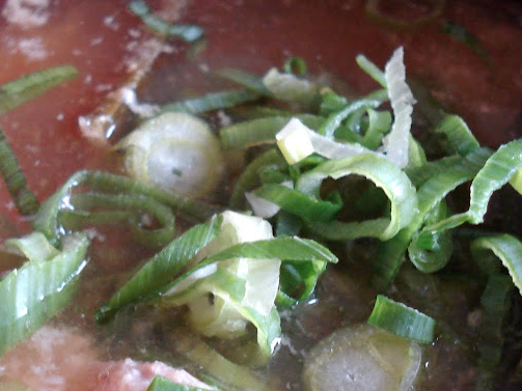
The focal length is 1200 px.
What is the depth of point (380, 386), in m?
0.148
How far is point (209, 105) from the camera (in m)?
0.171
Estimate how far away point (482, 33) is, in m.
0.185
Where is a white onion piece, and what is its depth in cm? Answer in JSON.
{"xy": [360, 371], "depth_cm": 14.8}
